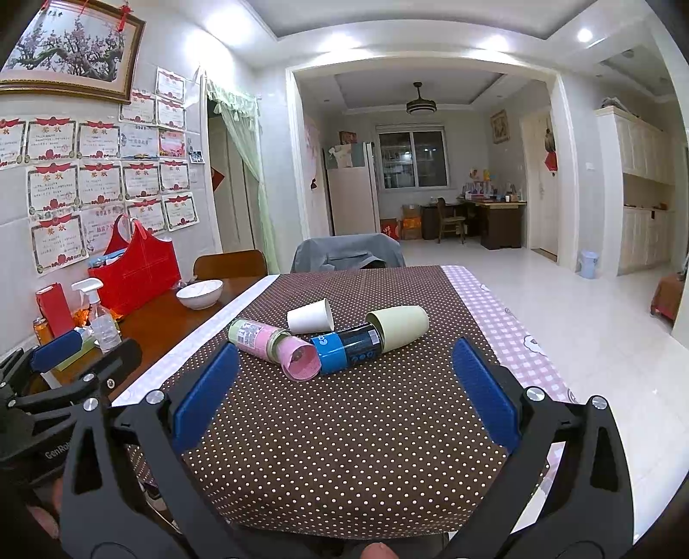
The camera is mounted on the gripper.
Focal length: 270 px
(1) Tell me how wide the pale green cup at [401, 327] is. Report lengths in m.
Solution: 0.071 m
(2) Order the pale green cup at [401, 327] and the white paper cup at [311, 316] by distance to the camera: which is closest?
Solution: the pale green cup
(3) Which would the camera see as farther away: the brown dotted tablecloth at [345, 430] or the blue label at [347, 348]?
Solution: the blue label
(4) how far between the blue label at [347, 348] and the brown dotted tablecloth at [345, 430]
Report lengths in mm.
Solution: 136 mm
